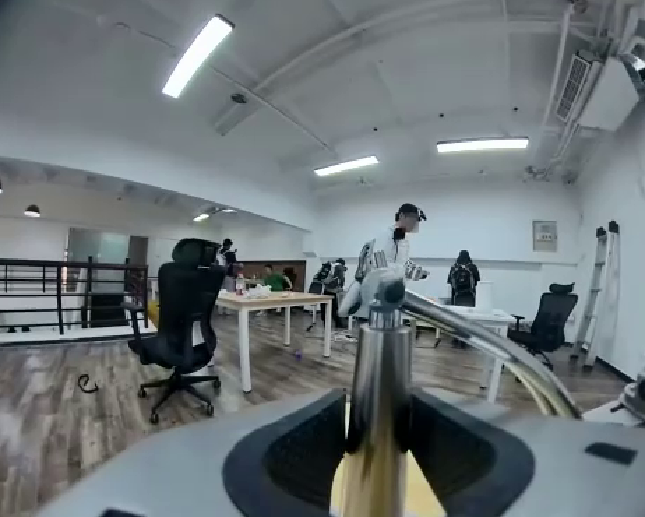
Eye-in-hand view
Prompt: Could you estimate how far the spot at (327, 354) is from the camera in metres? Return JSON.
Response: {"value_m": 2.44}

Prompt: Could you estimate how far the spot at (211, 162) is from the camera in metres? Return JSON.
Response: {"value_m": 3.55}

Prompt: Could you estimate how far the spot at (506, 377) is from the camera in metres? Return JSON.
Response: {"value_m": 1.42}

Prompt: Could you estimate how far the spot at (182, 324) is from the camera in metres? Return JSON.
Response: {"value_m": 1.26}

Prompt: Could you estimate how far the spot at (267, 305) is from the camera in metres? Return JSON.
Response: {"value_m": 1.80}

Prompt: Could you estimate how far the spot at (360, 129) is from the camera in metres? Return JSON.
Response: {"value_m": 3.25}

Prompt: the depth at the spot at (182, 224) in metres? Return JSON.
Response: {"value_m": 6.04}

